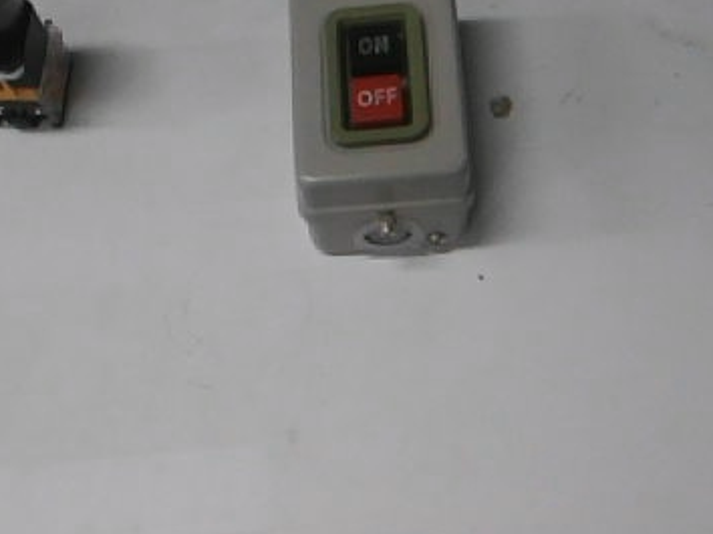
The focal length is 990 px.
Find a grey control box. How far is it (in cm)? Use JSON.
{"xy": [381, 125], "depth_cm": 32.1}
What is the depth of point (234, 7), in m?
0.410
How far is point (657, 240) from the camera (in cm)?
36.0
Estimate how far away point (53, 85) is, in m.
0.381
